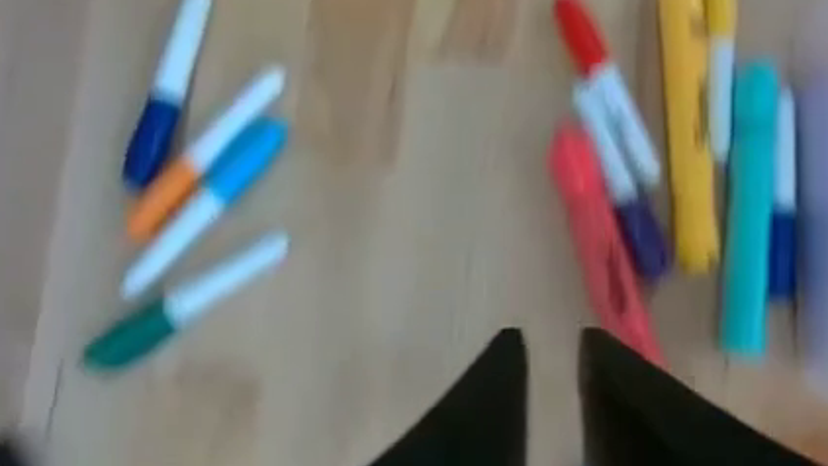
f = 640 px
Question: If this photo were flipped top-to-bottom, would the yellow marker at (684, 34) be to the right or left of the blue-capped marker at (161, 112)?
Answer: right

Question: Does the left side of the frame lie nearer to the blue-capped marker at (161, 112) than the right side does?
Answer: yes

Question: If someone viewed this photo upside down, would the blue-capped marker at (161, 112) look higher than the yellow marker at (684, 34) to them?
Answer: yes

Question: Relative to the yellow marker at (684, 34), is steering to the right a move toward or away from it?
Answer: toward

